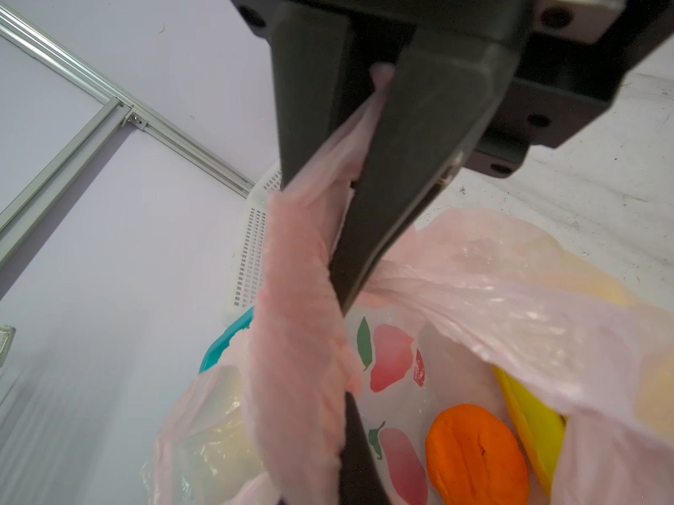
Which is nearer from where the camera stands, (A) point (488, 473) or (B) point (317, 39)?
(B) point (317, 39)

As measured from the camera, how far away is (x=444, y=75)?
0.054 m

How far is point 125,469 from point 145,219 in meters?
0.346

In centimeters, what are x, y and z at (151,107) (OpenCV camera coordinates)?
(-36.3, -26.6, 55.4)

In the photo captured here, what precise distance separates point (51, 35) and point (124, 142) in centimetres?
17.6

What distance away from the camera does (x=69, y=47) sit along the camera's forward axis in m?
0.476

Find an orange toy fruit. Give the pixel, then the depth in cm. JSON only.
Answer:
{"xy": [478, 455], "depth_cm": 19.8}

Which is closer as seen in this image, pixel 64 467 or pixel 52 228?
pixel 64 467

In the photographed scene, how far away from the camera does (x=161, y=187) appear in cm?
54.3

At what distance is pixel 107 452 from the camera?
1.161 feet

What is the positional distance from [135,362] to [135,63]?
18.56 inches

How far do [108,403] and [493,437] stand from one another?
0.445 meters

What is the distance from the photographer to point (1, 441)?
0.982ft

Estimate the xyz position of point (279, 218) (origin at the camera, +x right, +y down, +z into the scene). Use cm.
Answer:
(-1.3, -0.7, 6.4)

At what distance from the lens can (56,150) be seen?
43.5 cm

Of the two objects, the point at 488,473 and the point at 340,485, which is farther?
the point at 488,473

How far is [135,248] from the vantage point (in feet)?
1.530

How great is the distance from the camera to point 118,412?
0.374 meters
